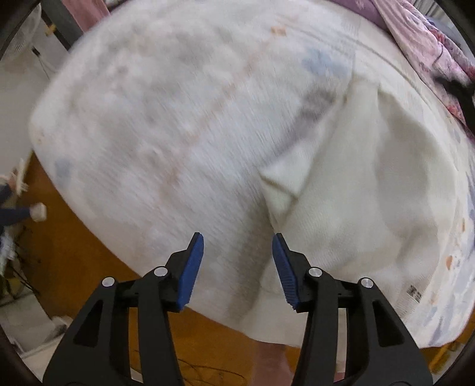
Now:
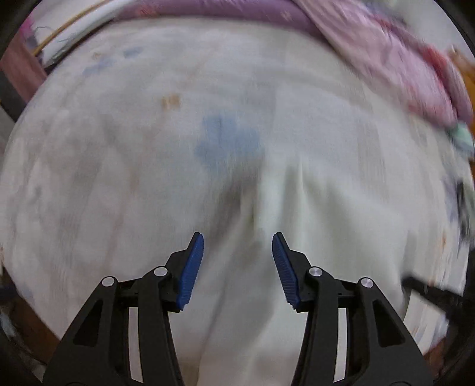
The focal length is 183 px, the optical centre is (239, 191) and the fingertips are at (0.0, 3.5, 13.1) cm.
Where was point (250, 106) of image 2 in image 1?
[338, 52]
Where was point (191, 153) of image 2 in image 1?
[299, 62]
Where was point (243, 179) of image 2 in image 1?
[337, 88]
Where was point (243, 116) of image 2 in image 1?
[335, 56]
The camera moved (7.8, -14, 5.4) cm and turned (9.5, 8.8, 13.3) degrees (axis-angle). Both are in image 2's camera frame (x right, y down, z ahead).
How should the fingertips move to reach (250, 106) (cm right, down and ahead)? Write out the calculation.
Same point in image 1: (338, 52)
Lens distortion: too large to triangulate
Depth by eye ≈ 27.0 cm
Right of the camera ≈ 1.8 cm
Down from the camera ≈ -13.6 cm
Offset = (right, down, depth) - fingertips = (1.8, -13.6, 27.0) - (0.0, 3.5, 13.1) = (1.8, -17.1, 13.9) cm
Between the fingers? no
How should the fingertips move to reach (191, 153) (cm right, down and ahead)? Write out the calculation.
Same point in image 1: (299, 62)
Lens distortion: too large to triangulate
Depth by eye ≈ 23.2 cm
Right of the camera ≈ -6.2 cm
Down from the camera ≈ -5.0 cm
Offset = (right, down, depth) - fingertips = (-6.2, -5.0, 23.2) - (0.0, 3.5, 13.1) = (-6.2, -8.5, 10.1) cm
Between the fingers? no
